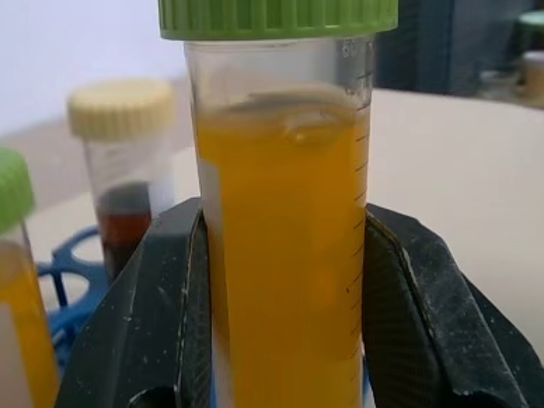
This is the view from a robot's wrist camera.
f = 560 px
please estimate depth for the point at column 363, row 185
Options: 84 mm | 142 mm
84 mm

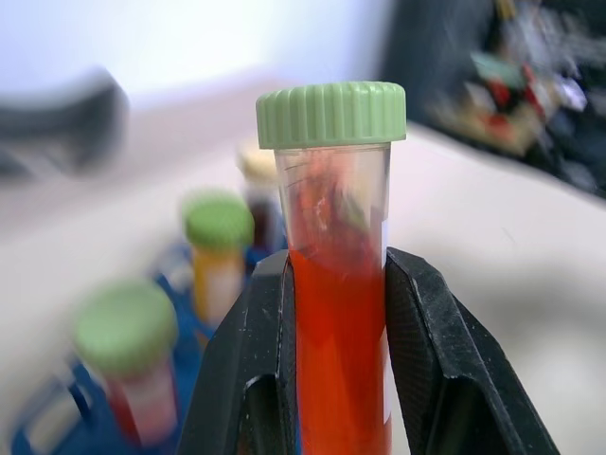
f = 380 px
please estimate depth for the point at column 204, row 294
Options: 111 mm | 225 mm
225 mm

